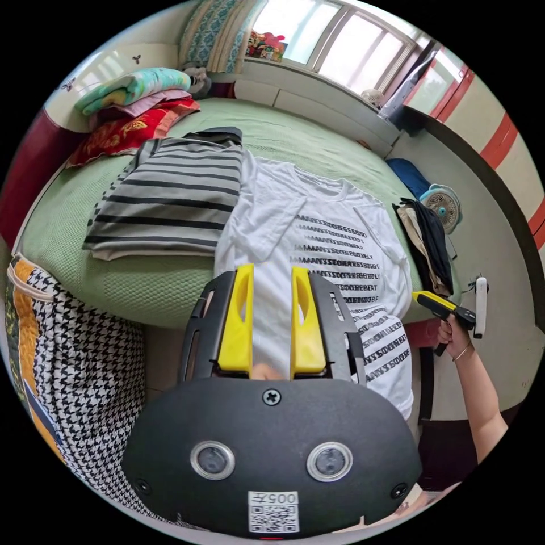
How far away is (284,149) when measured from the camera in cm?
47.1

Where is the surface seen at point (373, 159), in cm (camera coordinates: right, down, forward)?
(85.0, -99.8, 98.4)

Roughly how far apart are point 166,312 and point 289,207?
0.32 m

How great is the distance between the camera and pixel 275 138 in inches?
19.84

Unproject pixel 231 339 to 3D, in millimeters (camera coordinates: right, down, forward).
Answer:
(-21, 31, 72)

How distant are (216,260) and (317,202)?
0.984 feet

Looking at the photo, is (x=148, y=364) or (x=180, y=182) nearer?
(x=180, y=182)

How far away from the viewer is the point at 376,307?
301 millimetres

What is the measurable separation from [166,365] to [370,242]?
84.7 cm

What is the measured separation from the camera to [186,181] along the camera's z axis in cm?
23.4

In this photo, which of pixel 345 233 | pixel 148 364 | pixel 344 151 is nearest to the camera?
pixel 345 233

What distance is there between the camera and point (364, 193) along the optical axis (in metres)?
0.49

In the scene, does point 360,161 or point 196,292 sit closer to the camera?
point 196,292

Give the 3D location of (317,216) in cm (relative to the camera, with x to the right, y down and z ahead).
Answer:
(10.2, -14.3, 36.2)

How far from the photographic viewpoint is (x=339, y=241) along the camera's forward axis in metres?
0.35

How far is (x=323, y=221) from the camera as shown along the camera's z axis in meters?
0.36

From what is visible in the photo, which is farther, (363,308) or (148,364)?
(148,364)

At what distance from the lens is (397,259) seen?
38.9 centimetres

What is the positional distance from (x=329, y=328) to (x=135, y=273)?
29.0 cm

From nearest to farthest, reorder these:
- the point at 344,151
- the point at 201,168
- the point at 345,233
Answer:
the point at 201,168
the point at 345,233
the point at 344,151

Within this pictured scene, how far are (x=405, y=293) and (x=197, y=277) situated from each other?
20.14 inches

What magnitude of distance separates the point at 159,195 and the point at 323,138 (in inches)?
40.70

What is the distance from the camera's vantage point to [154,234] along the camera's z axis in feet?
0.68
